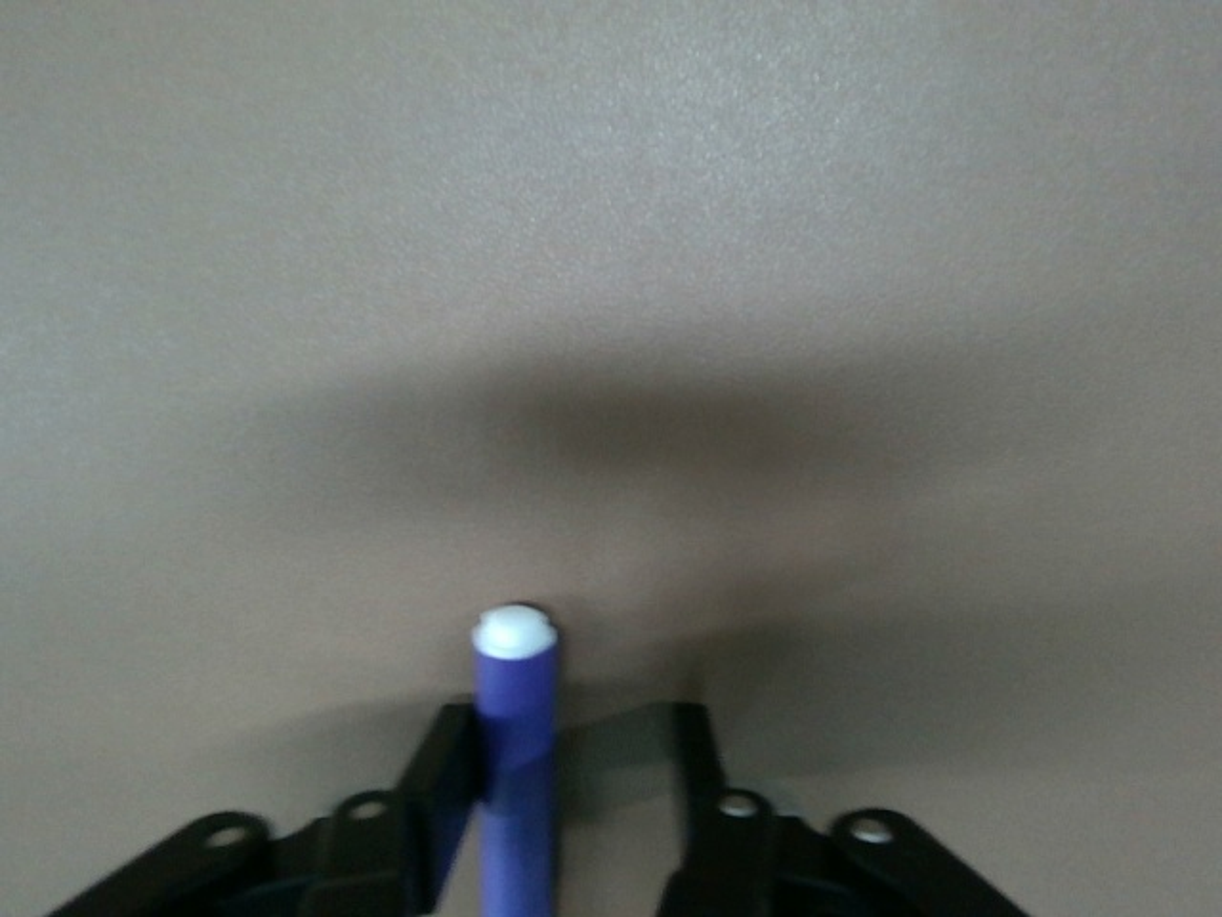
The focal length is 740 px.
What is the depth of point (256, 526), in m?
0.143
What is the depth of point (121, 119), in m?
0.126
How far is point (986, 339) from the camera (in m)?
0.128
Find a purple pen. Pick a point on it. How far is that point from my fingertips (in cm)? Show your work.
Where the fingertips would meet: pixel (570, 746), depth ≈ 16.4 cm
Purple pen: pixel (516, 635), depth ≈ 13.9 cm
Ahead = object depth - fingertip depth = 13.9 - 16.4 = -2.5 cm
Right of the fingertips ≈ -0.8 cm
Down from the fingertips ≈ -3.1 cm
Distance = √(ahead² + right² + down²) = √((-2.5)² + (-0.8)² + (-3.1)²) = 4.1 cm
